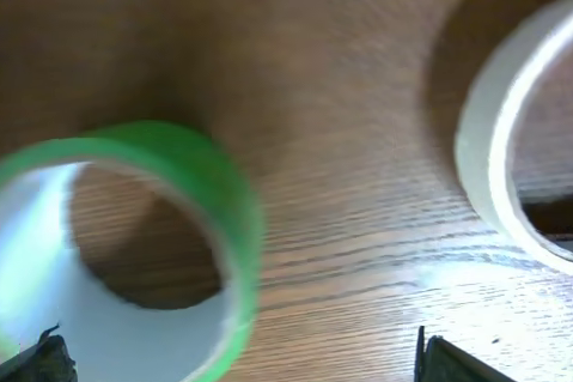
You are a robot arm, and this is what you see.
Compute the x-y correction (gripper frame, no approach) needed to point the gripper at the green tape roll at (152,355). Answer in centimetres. 3.6 cm to the left, then 3.8 cm down
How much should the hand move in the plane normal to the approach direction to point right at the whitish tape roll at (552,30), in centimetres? 8.9 cm to the right, then 7.3 cm up
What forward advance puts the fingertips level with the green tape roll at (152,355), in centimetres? 3.9 cm
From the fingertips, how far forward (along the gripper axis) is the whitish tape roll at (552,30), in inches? 2.1 in
